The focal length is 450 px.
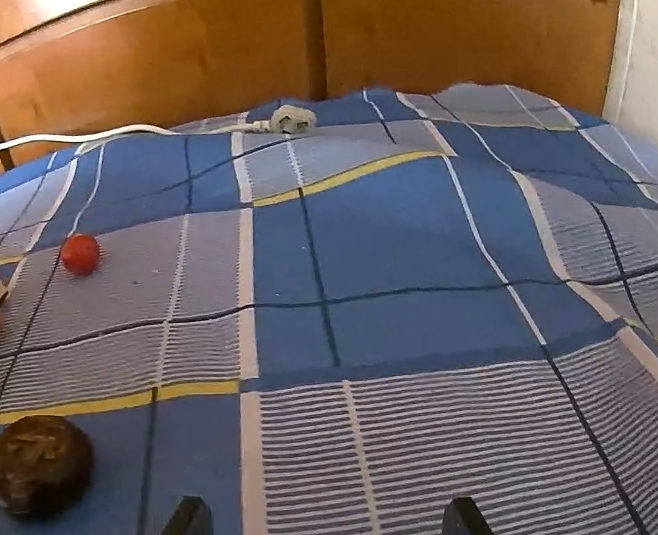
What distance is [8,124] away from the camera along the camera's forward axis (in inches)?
16.90

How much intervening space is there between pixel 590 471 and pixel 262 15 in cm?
48.4

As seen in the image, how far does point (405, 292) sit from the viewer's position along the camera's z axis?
0.719ft

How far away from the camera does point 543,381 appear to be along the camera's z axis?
0.559 ft

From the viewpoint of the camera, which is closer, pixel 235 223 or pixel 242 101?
pixel 235 223

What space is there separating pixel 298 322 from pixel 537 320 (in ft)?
0.373

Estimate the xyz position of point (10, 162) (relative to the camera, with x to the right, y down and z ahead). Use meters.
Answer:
(-0.392, -0.160, 0.460)

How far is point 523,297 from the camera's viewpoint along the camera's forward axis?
213mm

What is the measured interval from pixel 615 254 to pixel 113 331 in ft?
0.901

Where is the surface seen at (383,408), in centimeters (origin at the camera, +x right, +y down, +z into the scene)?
(2.1, 5.3, 16.3)

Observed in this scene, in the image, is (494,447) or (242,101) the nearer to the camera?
(494,447)

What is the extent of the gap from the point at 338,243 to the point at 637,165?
1.074ft

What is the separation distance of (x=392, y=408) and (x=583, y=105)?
1.864 feet

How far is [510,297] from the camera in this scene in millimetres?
215

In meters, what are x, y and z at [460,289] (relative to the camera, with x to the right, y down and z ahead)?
(0.065, 0.010, 0.221)

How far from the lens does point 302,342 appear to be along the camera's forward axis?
0.194m

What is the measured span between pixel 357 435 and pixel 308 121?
0.291 m

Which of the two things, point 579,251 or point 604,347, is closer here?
point 604,347

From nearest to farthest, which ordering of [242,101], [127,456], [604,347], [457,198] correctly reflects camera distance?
[127,456]
[604,347]
[457,198]
[242,101]

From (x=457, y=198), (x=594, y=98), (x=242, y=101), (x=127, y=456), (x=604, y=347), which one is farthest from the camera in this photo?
(x=594, y=98)

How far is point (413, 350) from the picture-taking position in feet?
0.618

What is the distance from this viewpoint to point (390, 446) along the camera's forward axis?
0.149 m

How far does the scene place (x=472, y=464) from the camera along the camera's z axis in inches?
5.53
